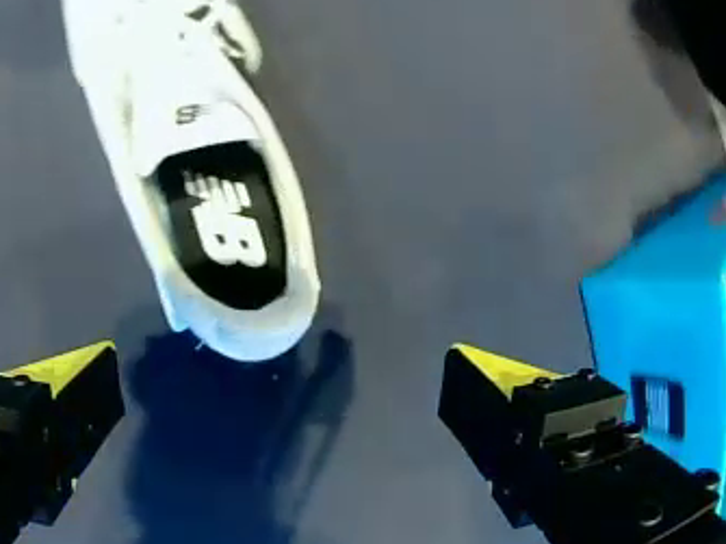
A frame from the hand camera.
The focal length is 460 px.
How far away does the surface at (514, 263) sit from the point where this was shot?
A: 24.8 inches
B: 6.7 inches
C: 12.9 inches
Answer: C
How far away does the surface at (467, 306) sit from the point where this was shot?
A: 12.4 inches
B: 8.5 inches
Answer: A
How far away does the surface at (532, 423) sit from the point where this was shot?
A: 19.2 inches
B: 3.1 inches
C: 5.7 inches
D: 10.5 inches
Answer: B
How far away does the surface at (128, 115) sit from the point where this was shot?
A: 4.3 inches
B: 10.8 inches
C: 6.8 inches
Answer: C
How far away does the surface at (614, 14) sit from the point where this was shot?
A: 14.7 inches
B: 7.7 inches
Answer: A
